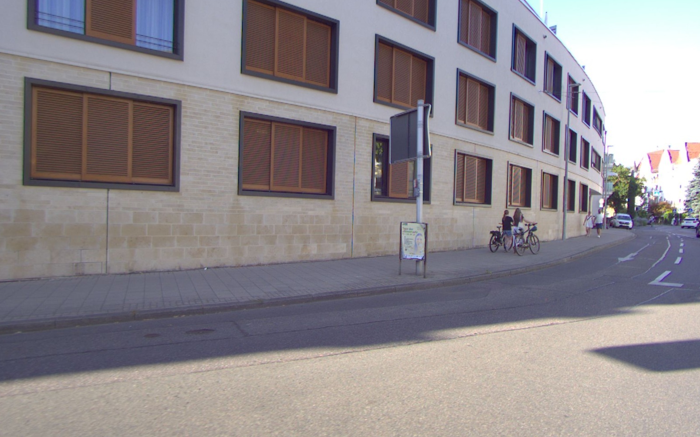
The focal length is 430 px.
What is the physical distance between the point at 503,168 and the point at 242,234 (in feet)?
43.6

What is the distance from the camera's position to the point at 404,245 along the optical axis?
10441 millimetres

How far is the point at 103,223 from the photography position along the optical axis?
358 inches

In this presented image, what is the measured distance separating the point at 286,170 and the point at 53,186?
5500 mm

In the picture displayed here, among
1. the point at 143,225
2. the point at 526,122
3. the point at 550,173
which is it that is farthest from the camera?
the point at 550,173

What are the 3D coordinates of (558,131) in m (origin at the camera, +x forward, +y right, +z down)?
(25.91, 12.33, -4.98)

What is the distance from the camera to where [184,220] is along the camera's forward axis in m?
10.1

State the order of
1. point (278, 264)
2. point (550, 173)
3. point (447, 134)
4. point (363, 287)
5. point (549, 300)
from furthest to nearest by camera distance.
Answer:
point (550, 173) → point (447, 134) → point (278, 264) → point (363, 287) → point (549, 300)

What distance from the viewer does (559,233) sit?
84.2 feet

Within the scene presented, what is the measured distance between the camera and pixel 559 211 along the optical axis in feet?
86.0

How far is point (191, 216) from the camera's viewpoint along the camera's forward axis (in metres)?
10.2

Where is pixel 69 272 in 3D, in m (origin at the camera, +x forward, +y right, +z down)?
(8.64, -5.81, 1.06)

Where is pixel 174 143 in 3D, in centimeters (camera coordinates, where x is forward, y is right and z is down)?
(985, -411, -169)

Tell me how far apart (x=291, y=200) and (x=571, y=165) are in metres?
23.5

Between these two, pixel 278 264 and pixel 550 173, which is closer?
pixel 278 264

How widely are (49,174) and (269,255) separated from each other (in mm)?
5319

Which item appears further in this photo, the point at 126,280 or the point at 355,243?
the point at 355,243

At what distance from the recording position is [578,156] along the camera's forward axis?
3153cm

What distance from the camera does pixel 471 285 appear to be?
30.7 feet

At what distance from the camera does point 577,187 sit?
31404 mm

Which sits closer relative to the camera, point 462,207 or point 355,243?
point 355,243

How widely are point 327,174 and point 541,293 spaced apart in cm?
657

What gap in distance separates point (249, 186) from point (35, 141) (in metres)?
4.66
